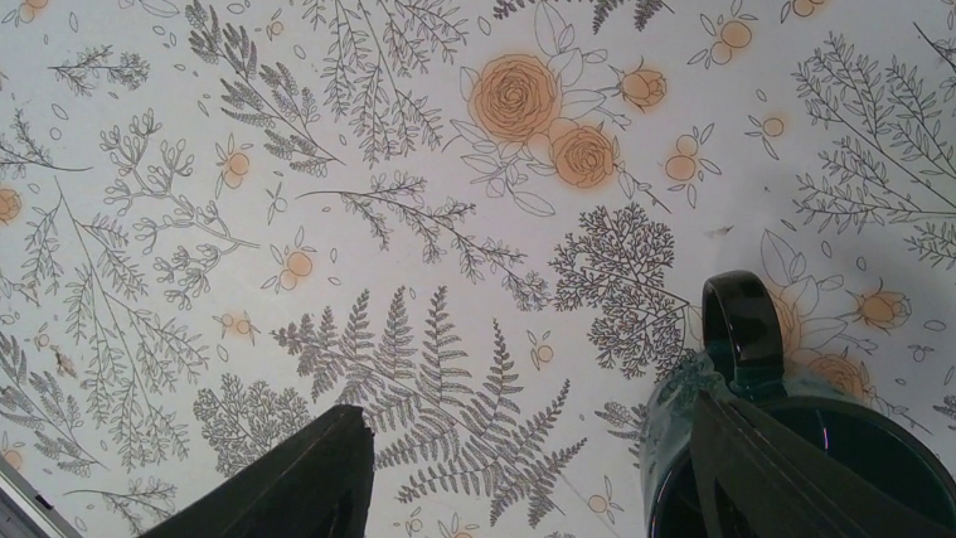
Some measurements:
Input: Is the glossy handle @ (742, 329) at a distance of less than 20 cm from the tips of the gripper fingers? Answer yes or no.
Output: yes
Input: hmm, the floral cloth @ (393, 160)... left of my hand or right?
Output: left
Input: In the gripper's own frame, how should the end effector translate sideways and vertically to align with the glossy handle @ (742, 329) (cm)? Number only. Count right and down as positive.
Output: [6.2, 2.5]
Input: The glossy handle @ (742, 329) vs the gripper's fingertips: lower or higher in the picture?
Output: higher
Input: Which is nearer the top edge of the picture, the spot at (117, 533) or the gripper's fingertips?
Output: the gripper's fingertips
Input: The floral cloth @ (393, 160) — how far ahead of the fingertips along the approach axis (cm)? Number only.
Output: 17.0
